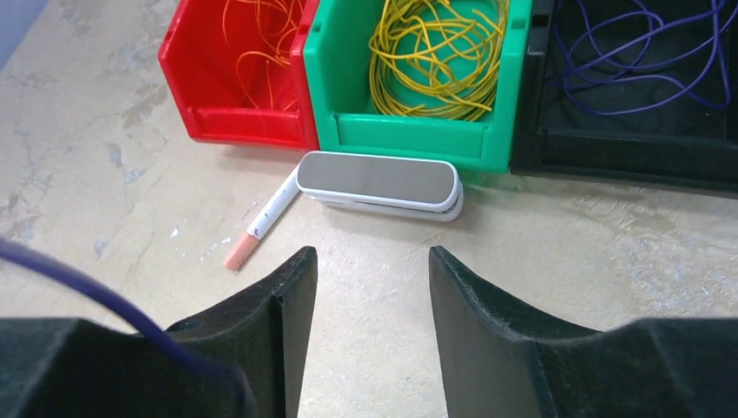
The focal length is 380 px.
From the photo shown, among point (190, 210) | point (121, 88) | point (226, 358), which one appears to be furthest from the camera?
point (121, 88)

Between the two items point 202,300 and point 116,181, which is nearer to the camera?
point 202,300

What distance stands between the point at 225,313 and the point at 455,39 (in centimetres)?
26.3

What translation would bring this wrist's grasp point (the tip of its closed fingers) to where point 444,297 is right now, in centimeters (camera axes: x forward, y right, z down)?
(-3.4, 2.2, 1.0)

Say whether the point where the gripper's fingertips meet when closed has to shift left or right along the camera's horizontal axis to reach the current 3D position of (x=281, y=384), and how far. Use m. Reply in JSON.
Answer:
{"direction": "left", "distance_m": 0.022}

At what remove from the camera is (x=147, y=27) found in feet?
1.35

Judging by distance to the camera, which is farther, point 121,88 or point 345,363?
point 121,88

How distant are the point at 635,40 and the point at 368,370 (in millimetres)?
253

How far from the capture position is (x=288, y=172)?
0.30 m

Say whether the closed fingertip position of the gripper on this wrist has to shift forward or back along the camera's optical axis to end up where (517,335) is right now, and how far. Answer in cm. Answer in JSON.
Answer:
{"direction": "back", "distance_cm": 8.8}

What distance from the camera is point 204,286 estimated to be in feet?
0.95

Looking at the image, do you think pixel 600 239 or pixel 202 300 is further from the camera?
pixel 202 300

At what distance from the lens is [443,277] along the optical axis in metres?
0.12

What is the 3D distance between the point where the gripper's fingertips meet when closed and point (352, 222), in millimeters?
119

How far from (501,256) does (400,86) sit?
14.0 centimetres

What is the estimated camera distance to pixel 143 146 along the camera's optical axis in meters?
0.36

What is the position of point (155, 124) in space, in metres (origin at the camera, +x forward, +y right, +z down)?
(0.363, -0.214, -0.087)

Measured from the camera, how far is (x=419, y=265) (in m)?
0.24

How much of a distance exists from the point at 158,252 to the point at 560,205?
30.9cm

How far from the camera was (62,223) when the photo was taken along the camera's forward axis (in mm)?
364

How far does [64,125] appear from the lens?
0.41 metres

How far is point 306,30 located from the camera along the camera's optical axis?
22.6 centimetres

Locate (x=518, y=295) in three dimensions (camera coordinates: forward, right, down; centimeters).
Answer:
(22.0, 8.3, 4.7)

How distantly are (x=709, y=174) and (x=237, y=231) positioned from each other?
29.4 cm

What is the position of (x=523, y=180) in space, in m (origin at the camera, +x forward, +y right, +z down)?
(0.238, 0.093, -0.022)

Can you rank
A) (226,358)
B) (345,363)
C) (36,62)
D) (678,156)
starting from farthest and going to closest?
(36,62)
(345,363)
(678,156)
(226,358)

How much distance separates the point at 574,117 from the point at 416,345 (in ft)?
0.56
